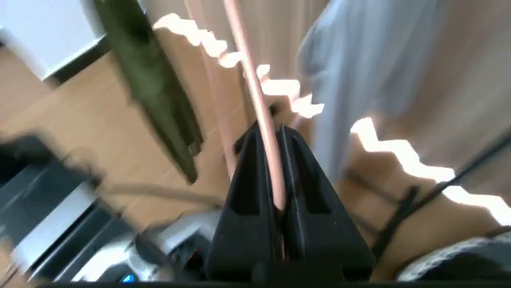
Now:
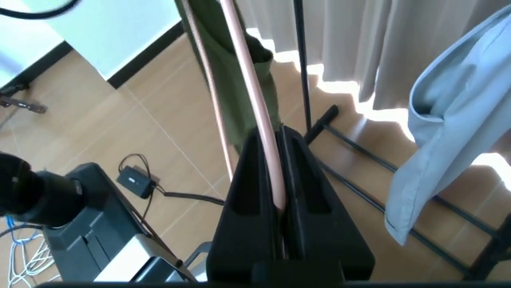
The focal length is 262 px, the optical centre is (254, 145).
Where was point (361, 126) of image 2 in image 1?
[295, 120]
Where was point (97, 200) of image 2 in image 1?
[38, 163]
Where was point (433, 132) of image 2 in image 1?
[317, 89]
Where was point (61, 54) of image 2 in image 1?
out of view
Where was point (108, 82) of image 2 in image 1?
[47, 80]
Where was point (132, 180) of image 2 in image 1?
hidden
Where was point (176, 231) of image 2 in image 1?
hidden
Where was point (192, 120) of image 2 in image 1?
[138, 118]
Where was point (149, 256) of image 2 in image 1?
[90, 203]
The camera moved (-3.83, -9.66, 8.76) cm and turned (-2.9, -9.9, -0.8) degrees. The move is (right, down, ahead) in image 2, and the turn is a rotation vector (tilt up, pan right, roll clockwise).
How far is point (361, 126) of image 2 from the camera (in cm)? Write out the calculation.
In image 1: (295, 120)
Lens distortion: small
Corrected for the turn = (295, 120) rotated by (2.9, 9.9, 0.8) degrees = (344, 106)
Disparity in y = 106 − 126 = -20 px
Pixels from centre = 106 − 145 = -39 px
Depth = (focal length × move down − pixels from centre × move ahead) ÷ disparity = (262 × (-9.66) − (-39) × 8.76) ÷ (-20) = (-2530.92 − (-341.64)) ÷ (-20) = -2189.28 ÷ (-20) = 109.5 cm
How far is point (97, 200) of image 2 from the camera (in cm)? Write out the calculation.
In image 1: (38, 163)
Lens distortion: small
Corrected for the turn = (38, 163) rotated by (2.9, 9.9, 0.8) degrees = (105, 146)
Disparity in y = 146 − 200 = -54 px
Pixels from centre = 146 − 145 = 1 px
Depth = (focal length × move down − pixels from centre × move ahead) ÷ disparity = (262 × (-9.66) − 1 × 8.76) ÷ (-54) = (-2530.92 − 8.76) ÷ (-54) = -2539.68 ÷ (-54) = 47.0 cm
